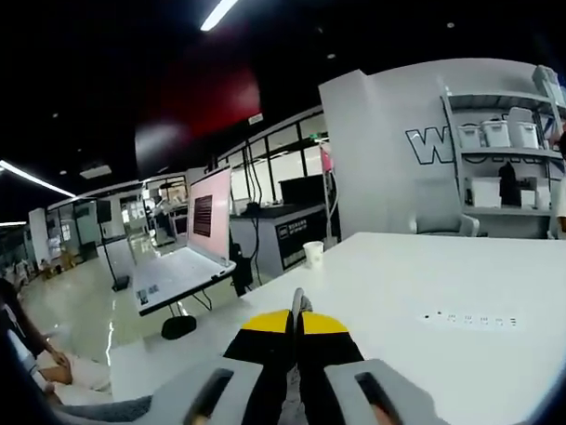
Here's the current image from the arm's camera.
- The point at <454, 174> and the point at <330, 166>: which is further from the camera?
= point at <330, 166>
- Camera distance of the point at <393, 76>, in feet? Digits only.
= 6.0
- Distance between the point at <330, 166> and the point at <393, 76> please
(in feet) Digits only.
= 5.4
- Tell me how far into the scene the point at <325, 235> sits, measured from the camera. (in feet) Digits only.
= 8.9
- Figure out whether the point at <434, 110> or the point at <188, 279> is nearer the camera.
= point at <188, 279>
